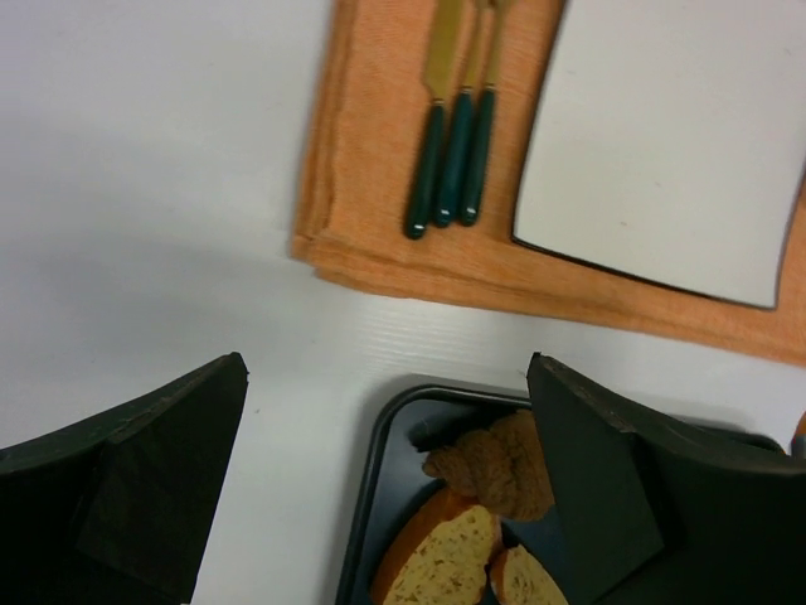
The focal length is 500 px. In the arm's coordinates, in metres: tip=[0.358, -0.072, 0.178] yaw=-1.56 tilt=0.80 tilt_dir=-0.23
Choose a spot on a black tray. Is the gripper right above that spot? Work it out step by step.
Black tray: at (423, 419)
Spot straight below the gripper: (334, 307)
Offset right in the picture ≈ 0.059 m
Offset up in the picture ≈ -0.080 m
Picture right, in the arm's axes = (cos(yaw), sin(yaw)) = (cos(-1.56), sin(-1.56)) = (0.011, -1.000)
Picture up, in the arm's axes = (-sin(yaw), cos(yaw)) = (1.000, 0.011)
Move = offset right × picture right + offset up × picture up = 0.059 × (0.011, -1.000) + (-0.080) × (1.000, 0.011) = (-0.079, -0.060) m
Goal = tip + move = (0.358, -0.072) + (-0.079, -0.060) = (0.279, -0.132) m
Distance to move = √((-0.079)² + (-0.060)²) = 0.099 m
Lined up (within 0.02 m)? 0.099 ≥ 0.02, so no
